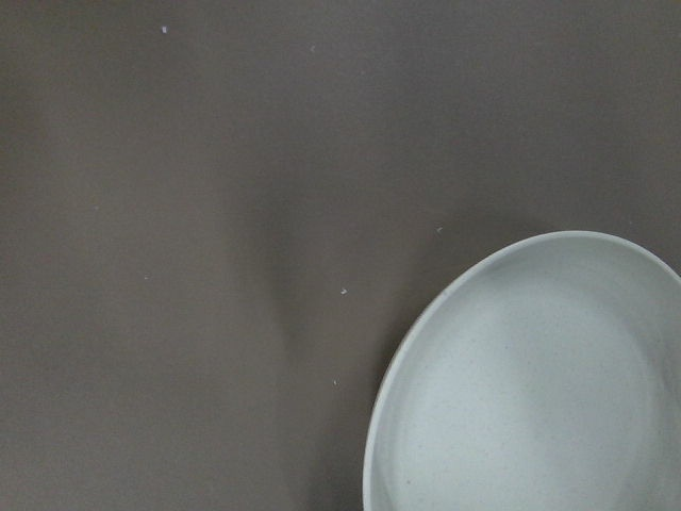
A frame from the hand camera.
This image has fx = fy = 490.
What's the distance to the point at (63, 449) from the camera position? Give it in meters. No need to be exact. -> approx. 0.19 m
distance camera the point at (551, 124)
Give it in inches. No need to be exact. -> approx. 10 in
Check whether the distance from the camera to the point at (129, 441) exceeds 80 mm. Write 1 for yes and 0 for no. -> 1
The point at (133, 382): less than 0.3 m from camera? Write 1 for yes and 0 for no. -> 1
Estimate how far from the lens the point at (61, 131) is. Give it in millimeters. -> approx. 184 mm
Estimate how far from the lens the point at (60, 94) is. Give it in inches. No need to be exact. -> approx. 7 in
